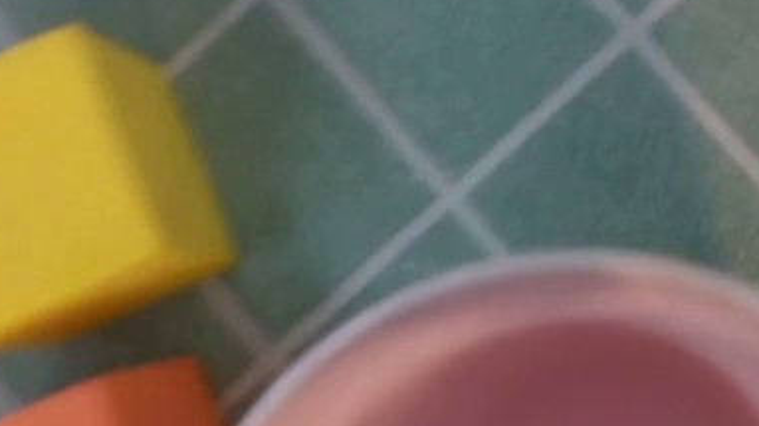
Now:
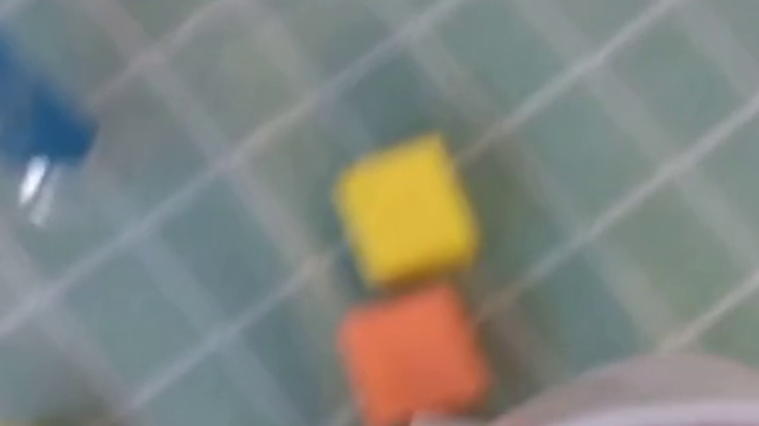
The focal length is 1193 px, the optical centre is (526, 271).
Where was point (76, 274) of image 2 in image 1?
out of view
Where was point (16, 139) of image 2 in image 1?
out of view
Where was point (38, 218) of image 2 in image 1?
out of view
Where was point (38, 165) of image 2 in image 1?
out of view
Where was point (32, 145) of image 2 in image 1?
out of view
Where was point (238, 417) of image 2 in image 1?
out of view
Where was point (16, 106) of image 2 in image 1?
out of view
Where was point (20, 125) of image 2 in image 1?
out of view
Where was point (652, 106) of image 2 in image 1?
out of view
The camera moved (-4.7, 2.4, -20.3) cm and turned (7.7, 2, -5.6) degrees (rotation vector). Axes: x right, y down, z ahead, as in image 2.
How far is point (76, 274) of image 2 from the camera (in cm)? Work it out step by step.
Match in image 1: out of view, so can't triangulate
Depth by eye ≈ 43.2 cm
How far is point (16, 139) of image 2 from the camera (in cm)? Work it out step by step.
Match in image 1: out of view, so can't triangulate
Depth by eye ≈ 37.9 cm
